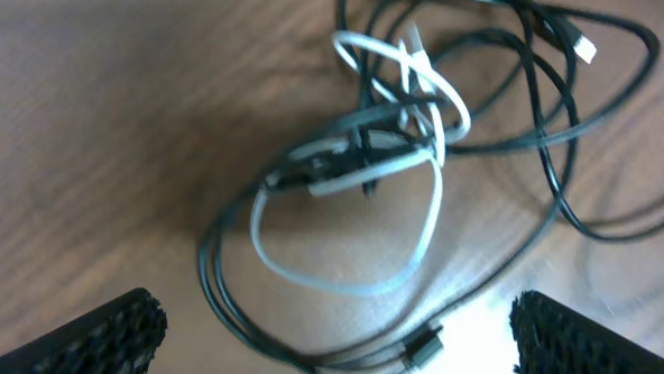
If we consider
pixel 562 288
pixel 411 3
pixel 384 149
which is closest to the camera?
pixel 384 149

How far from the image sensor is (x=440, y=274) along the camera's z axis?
0.725 feet

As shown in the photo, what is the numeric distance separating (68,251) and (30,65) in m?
0.12

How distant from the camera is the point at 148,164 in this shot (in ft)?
0.76

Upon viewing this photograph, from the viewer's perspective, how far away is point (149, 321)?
94 millimetres

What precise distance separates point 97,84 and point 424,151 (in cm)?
21.5

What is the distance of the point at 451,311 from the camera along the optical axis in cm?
21.9

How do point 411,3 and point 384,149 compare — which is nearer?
point 384,149

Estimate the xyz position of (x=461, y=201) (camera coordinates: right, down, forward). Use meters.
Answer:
(0.081, 0.009, 0.225)

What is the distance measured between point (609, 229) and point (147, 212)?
0.29 m

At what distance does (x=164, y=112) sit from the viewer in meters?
0.23

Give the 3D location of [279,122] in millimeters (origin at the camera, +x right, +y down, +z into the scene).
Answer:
(-33, -41, 232)

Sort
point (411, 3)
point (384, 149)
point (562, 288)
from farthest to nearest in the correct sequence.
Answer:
1. point (411, 3)
2. point (562, 288)
3. point (384, 149)

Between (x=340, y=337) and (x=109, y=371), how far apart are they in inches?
6.18

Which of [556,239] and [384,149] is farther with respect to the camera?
[556,239]

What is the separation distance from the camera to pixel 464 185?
0.23 m

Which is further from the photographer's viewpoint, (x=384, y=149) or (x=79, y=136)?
(x=79, y=136)

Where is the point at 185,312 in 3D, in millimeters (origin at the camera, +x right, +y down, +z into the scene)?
(-89, 76, 221)

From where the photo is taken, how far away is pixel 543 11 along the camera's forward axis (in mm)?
221

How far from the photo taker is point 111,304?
82 millimetres

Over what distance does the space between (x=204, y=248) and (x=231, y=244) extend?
0.02 meters

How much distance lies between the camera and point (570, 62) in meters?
0.20

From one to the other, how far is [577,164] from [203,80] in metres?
0.24
